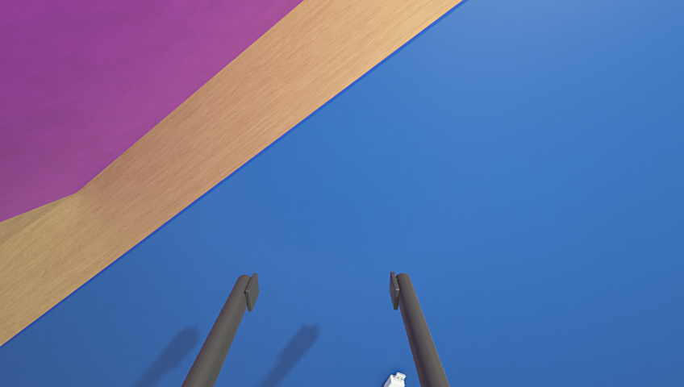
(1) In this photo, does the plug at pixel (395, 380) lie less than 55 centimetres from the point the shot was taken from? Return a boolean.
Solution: true
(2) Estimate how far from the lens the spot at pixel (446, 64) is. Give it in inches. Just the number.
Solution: 6.9
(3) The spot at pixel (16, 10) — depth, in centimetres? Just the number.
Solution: 34.1
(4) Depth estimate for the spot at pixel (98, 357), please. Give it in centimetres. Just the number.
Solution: 25.2
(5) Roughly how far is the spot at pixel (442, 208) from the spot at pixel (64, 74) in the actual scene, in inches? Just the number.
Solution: 25.1
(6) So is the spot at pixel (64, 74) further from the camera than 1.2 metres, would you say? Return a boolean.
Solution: false
